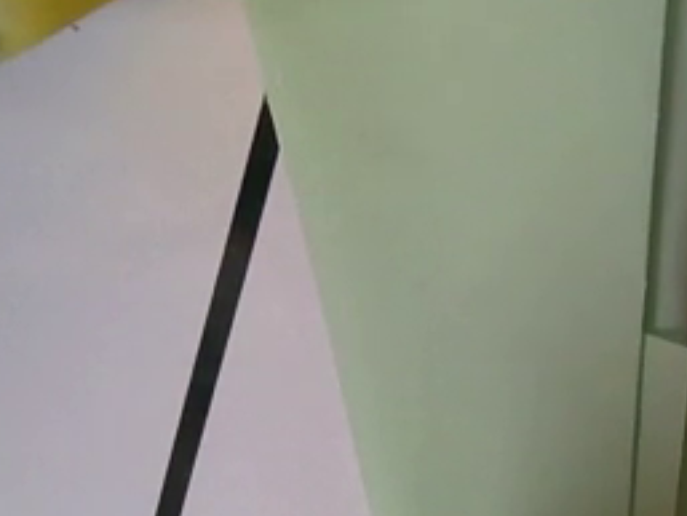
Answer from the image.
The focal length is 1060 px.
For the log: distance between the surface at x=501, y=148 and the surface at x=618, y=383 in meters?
0.022 m

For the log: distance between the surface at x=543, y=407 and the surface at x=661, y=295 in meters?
0.015 m

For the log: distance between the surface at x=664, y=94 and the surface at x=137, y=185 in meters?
0.066 m

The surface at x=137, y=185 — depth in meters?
0.124 m

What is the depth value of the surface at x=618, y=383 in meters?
0.084 m

